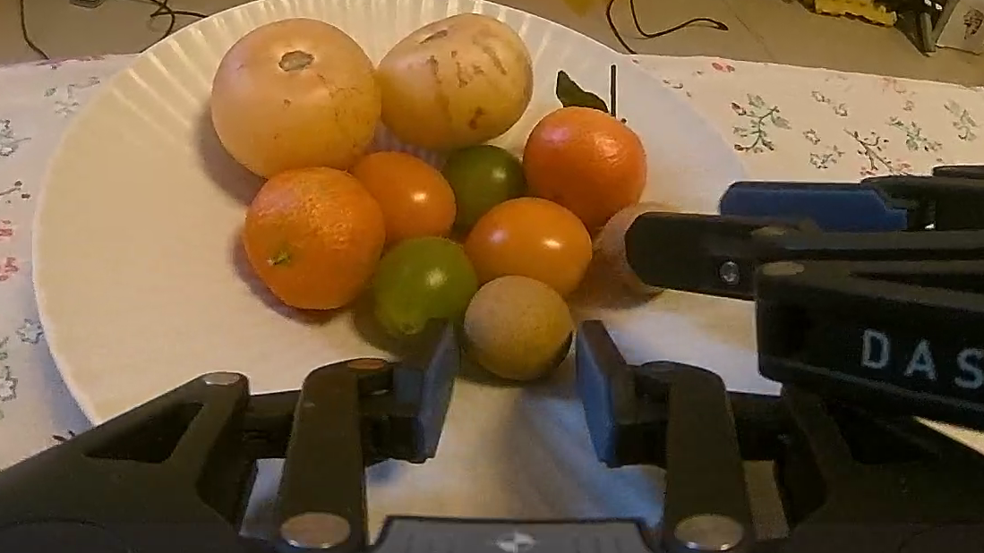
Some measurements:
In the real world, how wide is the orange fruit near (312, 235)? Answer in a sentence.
For the orange fruit near (312, 235), the width is 1.4in.

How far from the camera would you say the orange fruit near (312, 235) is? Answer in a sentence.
The distance from the camera to the orange fruit near (312, 235) is 6.3in.

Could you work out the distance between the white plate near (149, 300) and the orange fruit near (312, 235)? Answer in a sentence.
In the real scene, the white plate near (149, 300) and the orange fruit near (312, 235) are separated by 1.8in, point to point.

